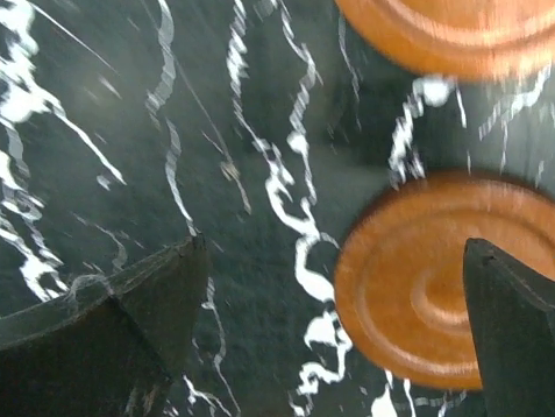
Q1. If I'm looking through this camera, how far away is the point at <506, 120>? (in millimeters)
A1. 175 mm from the camera.

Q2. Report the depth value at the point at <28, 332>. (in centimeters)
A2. Roughly 8.5 cm.

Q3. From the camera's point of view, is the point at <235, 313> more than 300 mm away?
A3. Nope

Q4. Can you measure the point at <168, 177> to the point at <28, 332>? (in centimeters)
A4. Approximately 14.0 cm.

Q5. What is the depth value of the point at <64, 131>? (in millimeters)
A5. 221 mm or so.

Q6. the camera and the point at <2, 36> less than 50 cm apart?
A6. Yep

